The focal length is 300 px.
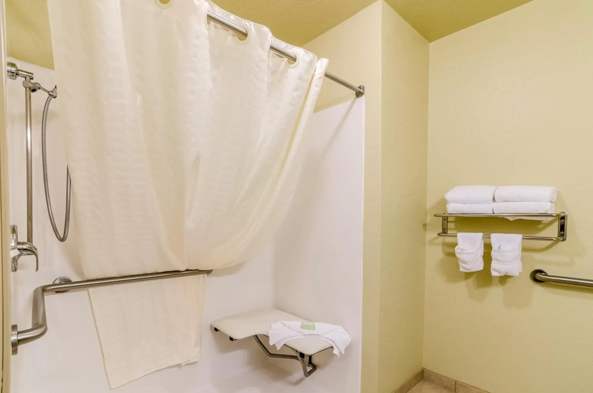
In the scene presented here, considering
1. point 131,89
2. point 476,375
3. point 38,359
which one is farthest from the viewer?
point 476,375

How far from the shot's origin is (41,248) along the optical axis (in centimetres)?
120

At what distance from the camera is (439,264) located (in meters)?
1.66

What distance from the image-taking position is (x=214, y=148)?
1084mm

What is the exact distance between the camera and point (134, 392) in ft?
4.51

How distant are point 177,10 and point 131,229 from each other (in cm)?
77

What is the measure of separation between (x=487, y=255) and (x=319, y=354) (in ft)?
3.34

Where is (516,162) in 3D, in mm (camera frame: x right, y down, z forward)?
(1062, -166, 1432)

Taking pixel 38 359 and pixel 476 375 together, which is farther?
pixel 476 375

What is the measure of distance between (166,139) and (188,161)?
4.1 inches

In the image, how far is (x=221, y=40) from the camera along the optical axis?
1.02 m

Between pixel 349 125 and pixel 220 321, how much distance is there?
4.16 feet

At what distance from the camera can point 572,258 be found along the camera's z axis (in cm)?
129

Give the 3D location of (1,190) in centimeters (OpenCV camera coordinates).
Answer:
(-41, -1, 42)

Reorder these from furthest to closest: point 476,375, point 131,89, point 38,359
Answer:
point 476,375
point 38,359
point 131,89

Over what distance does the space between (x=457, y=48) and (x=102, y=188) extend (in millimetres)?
1835

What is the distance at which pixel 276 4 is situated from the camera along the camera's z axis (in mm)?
1464

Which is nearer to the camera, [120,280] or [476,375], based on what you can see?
[120,280]

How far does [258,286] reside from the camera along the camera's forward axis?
1.88m

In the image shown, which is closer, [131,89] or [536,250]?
[131,89]

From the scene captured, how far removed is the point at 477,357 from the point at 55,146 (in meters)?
2.19

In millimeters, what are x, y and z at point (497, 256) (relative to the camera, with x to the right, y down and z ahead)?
(900, 269, 1329)

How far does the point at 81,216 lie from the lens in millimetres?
1015
